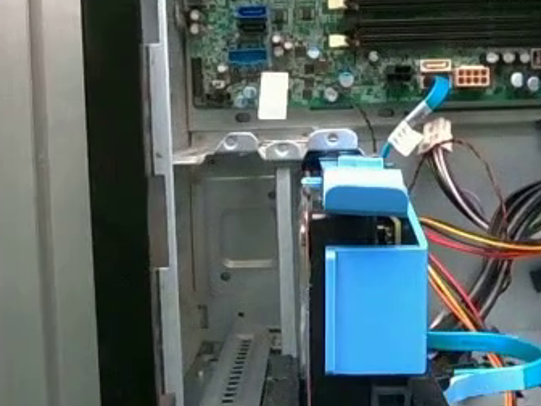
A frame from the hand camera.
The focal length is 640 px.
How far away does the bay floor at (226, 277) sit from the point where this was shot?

roughly 390 millimeters

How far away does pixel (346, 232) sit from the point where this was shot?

roughly 133 millimeters

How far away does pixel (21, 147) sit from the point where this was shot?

roughly 393 millimeters

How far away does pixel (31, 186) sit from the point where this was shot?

roughly 396 millimeters

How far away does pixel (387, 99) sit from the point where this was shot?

roughly 355 millimeters

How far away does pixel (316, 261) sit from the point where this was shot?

roughly 133 millimeters

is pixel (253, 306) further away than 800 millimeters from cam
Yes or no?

no

